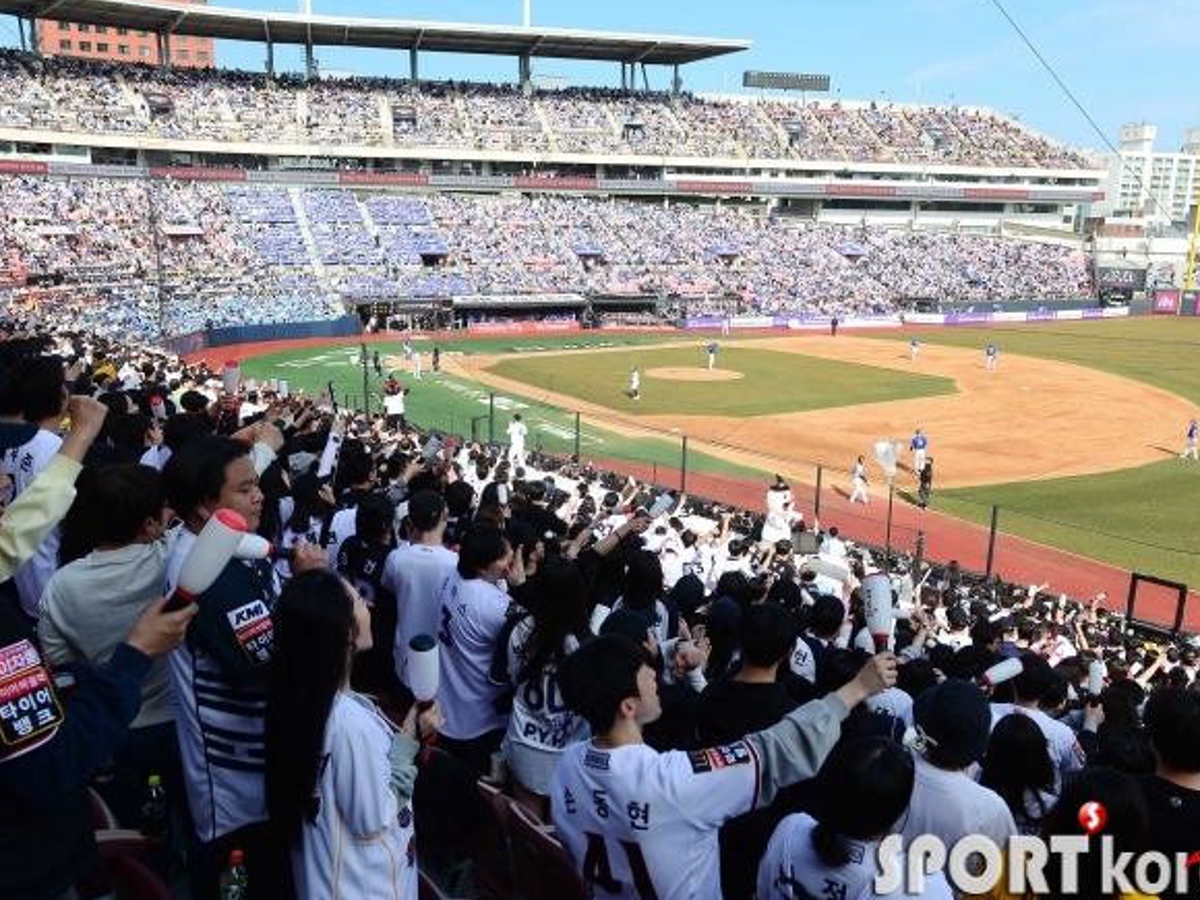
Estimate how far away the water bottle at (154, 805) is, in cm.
409.4
